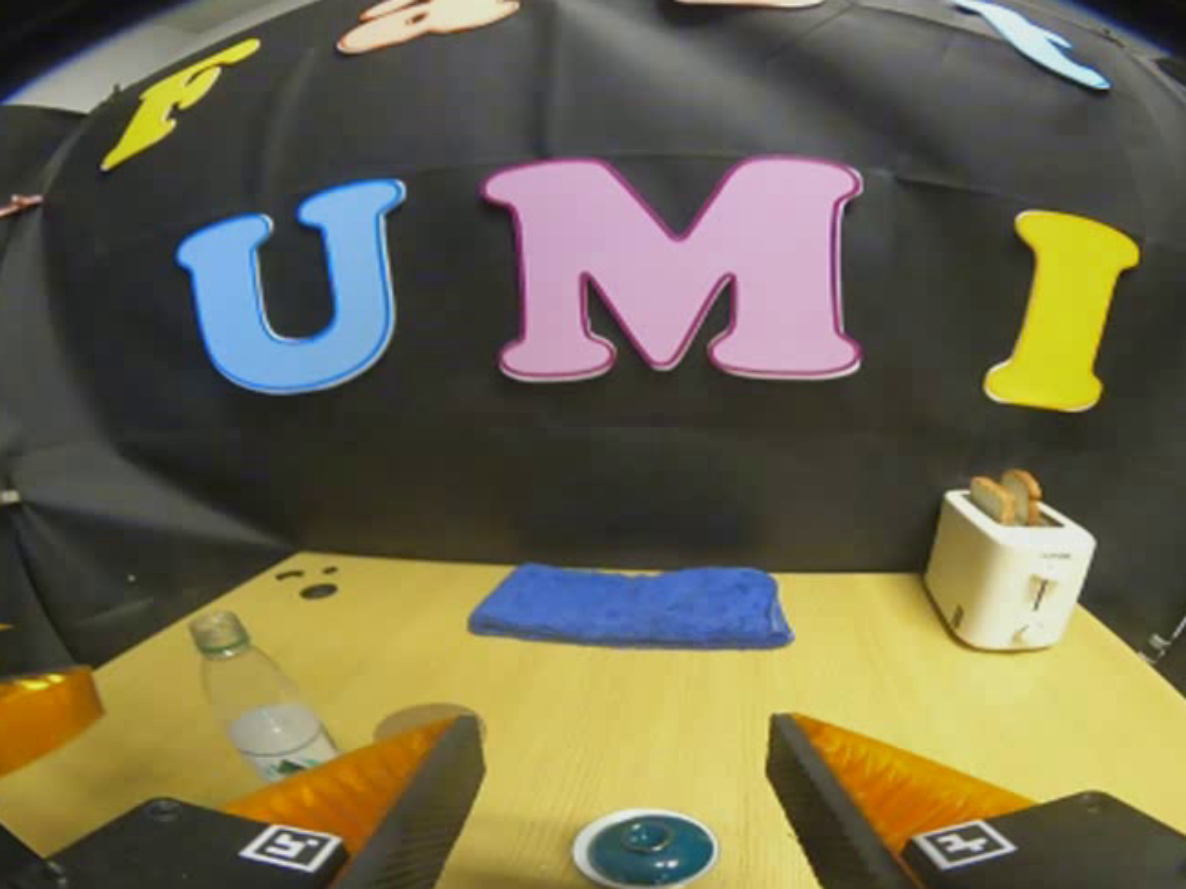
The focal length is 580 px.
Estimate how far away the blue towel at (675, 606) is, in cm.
68.9
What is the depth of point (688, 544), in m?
0.749
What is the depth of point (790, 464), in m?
0.682
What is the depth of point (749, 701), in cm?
53.0
